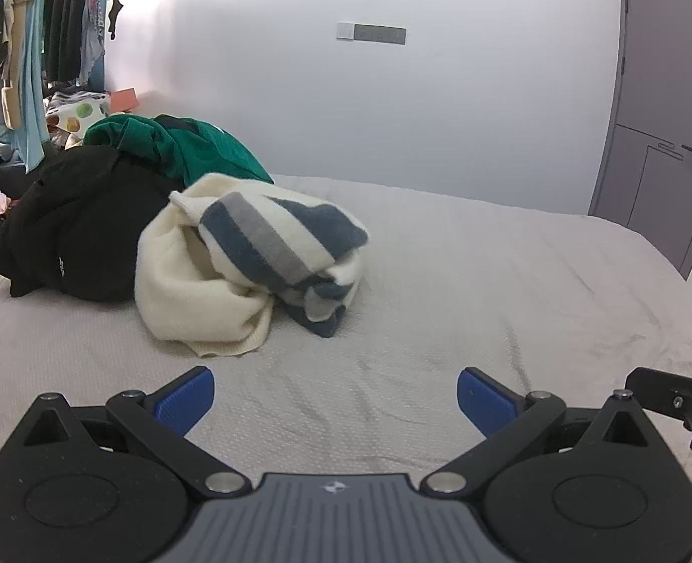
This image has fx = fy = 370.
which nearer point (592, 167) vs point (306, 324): point (306, 324)
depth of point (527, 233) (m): 0.82
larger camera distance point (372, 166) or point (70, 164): point (372, 166)
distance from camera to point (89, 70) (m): 1.23
